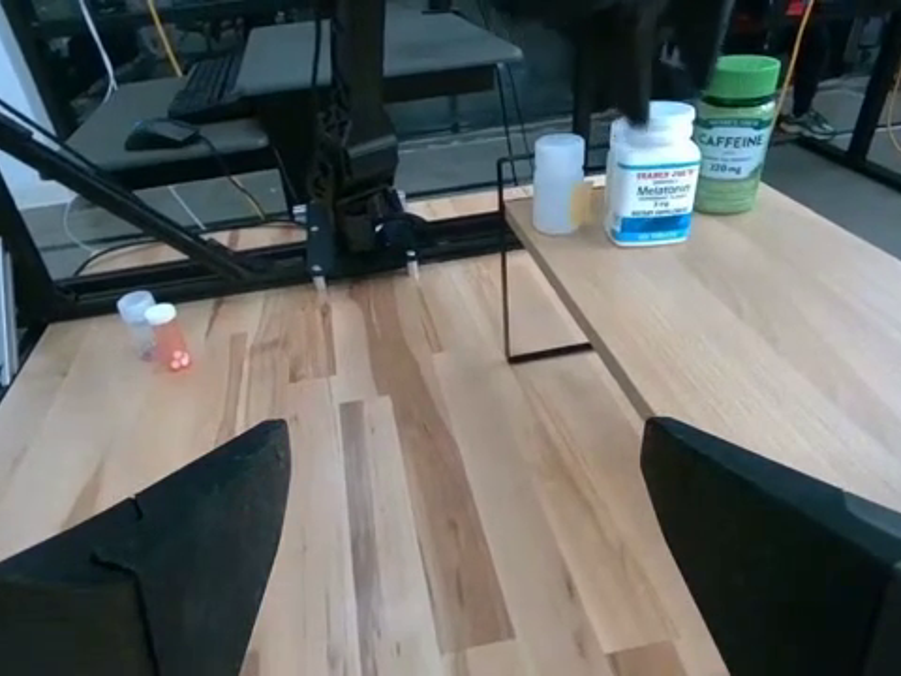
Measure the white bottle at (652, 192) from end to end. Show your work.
Real span: about 8.6 cm
Endpoints: (648, 245), (659, 103)
Span in the image = sqrt((659 - 648)^2 + (245 - 103)^2) = 142 px
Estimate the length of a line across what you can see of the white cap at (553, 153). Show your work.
Real span: about 3.1 cm
Endpoints: (535, 153), (584, 153)
Span in the image = 584 - 535 = 49 px
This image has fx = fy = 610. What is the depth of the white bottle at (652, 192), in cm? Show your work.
Distance = focal length * real span / span in the image = 610 * 8.6 / 142 = 36.9 cm
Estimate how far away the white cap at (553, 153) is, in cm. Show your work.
Distance = focal length * real span / span in the image = 610 * 3.1 / 49 = 38.6 cm
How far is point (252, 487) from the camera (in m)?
0.086
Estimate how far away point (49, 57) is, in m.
3.239
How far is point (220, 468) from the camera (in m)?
0.083
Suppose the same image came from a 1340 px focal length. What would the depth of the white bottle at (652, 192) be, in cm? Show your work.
Distance = focal length * real span / span in the image = 1340 * 8.6 / 142 = 81.2 cm
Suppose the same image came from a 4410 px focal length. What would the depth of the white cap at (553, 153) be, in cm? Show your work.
Distance = focal length * real span / span in the image = 4410 * 3.1 / 49 = 279.0 cm
